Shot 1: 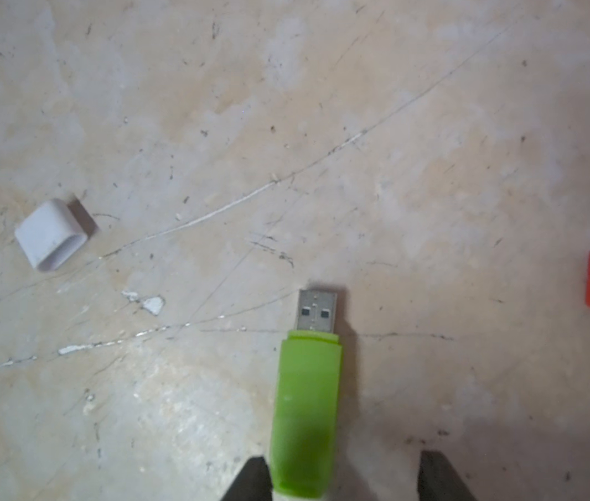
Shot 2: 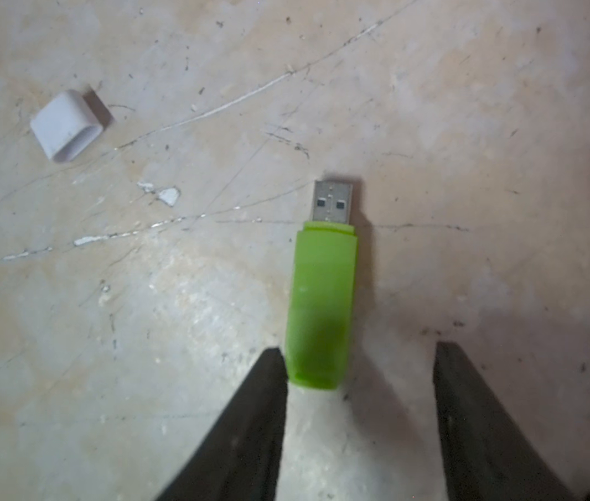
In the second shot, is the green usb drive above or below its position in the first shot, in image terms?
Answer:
above
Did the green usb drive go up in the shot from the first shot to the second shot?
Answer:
yes
